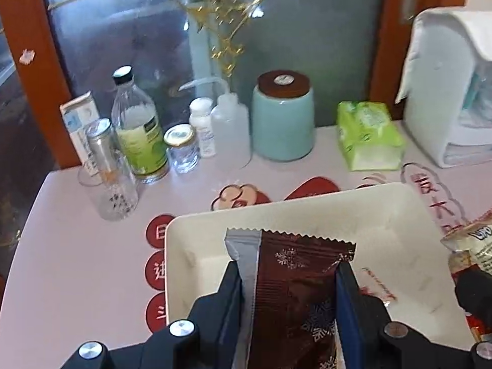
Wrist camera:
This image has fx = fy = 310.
### the green packet at (371, 141) how wide
I need it in centimeters. No need to be exact. Digits only.
11

### How far into the scene is the green packet at (371, 141), counting from the camera (centimeters)? No need to be exact. Digits only.
50

